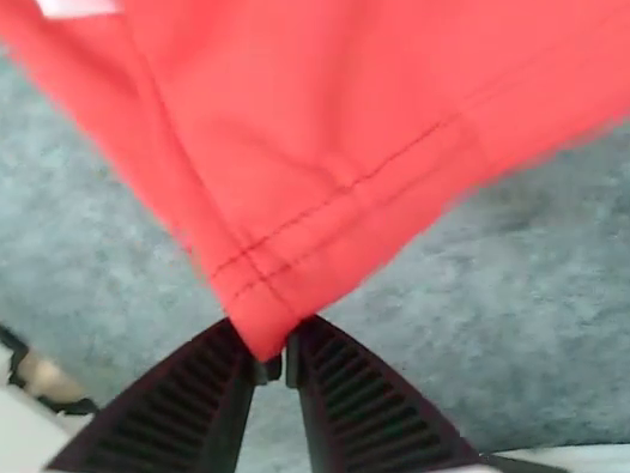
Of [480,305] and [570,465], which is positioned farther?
[570,465]

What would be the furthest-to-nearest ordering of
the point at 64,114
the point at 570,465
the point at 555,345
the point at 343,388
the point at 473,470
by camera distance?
the point at 570,465, the point at 555,345, the point at 64,114, the point at 343,388, the point at 473,470

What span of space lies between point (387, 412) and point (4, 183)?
17.0 cm

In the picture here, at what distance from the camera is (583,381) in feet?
0.689

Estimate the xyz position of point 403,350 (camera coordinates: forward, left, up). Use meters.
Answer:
(0.215, -0.035, -0.045)

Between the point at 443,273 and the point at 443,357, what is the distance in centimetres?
4.0

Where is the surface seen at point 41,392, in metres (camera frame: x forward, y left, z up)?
(0.263, 0.132, -0.075)

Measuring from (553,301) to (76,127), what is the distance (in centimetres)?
17.6

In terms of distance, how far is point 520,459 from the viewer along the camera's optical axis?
233mm

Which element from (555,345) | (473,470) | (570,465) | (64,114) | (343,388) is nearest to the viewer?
(473,470)

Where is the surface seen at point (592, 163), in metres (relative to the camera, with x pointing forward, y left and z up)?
(0.165, -0.085, 0.022)

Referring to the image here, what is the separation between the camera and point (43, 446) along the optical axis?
0.231 meters

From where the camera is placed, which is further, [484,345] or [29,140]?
[484,345]

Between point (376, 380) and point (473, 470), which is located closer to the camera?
point (473, 470)

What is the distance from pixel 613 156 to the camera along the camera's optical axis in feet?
0.535

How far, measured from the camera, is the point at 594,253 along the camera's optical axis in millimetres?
181

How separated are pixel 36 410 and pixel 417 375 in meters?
0.165

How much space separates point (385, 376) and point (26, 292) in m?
0.180

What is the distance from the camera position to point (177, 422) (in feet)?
0.299

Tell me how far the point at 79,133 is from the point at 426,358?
0.153 m

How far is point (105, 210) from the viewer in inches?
7.79

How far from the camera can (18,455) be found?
225mm

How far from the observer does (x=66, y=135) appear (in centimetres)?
18.3
